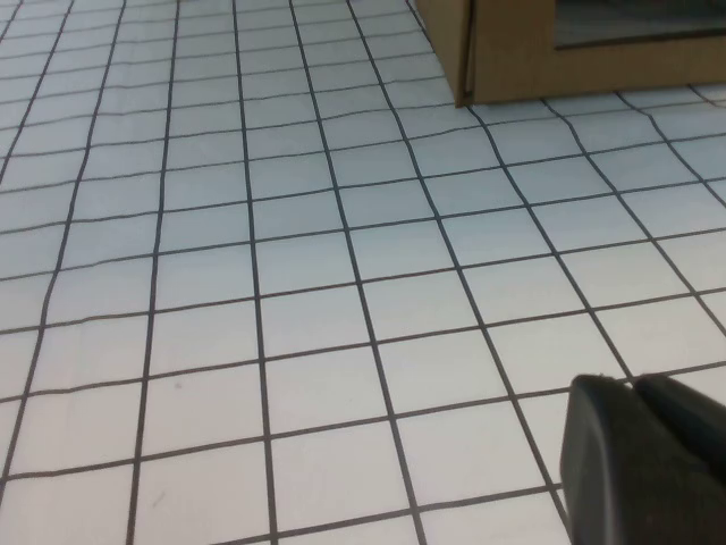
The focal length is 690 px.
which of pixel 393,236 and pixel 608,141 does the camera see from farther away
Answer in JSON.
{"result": "pixel 608,141"}
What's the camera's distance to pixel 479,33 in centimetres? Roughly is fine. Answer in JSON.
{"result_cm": 39}
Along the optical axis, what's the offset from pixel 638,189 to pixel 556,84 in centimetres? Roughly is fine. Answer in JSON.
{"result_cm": 6}
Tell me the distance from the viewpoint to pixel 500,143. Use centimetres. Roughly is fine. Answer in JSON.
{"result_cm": 39}
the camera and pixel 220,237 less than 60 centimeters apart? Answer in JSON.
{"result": true}
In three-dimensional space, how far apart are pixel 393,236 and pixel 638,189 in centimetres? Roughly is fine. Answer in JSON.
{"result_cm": 13}
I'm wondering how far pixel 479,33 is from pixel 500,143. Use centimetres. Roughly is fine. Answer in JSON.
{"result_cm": 6}
